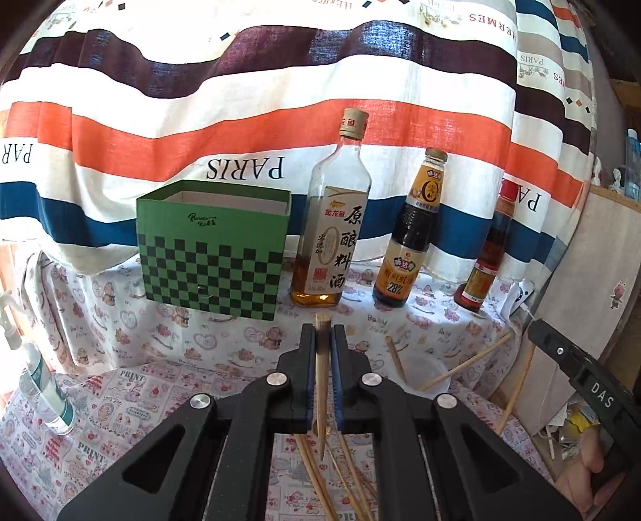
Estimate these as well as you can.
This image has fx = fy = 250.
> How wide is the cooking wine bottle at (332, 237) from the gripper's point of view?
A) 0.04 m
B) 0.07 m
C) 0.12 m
B
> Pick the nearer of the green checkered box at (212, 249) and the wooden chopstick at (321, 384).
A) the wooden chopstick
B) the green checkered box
A
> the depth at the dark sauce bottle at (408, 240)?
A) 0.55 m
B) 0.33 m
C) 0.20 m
B
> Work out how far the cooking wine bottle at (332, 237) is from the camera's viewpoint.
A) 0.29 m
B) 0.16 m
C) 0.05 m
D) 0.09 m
A
